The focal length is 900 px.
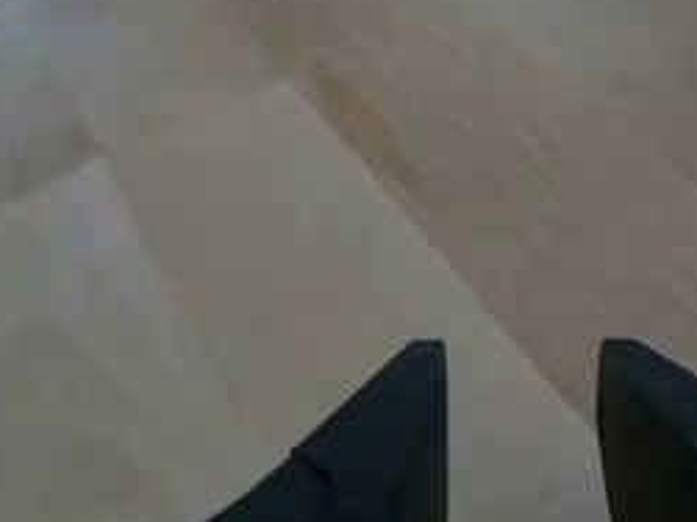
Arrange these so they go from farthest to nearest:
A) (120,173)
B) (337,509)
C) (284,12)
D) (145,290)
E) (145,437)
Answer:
(284,12), (120,173), (145,290), (145,437), (337,509)

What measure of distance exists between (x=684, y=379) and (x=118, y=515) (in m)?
0.090

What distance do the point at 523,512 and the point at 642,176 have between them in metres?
0.064

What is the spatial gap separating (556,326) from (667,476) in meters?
0.063

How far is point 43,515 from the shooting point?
0.145 meters

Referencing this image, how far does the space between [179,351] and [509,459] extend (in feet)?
0.201

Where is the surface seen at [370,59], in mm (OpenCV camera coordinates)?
(5, -44, 197)

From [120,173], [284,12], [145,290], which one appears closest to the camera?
[145,290]

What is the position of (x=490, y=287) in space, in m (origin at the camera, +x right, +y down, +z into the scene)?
(0.024, 0.004, 0.149)

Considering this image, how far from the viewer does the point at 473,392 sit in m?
0.138

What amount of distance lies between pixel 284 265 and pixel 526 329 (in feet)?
0.153

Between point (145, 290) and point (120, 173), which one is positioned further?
point (120, 173)

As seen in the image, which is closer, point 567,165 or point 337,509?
point 337,509

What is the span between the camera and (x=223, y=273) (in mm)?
167

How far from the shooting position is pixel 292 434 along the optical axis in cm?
14.2

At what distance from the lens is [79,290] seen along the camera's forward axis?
0.175 metres

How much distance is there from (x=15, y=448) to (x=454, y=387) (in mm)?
73

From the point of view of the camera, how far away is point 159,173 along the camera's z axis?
0.624ft

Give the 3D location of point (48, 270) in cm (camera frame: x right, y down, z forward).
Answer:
(-5.7, 0.2, 18.1)

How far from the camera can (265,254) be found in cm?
16.8

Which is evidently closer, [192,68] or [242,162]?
[242,162]

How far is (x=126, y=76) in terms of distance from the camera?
21.7 cm

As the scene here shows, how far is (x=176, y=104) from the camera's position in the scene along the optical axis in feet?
0.671
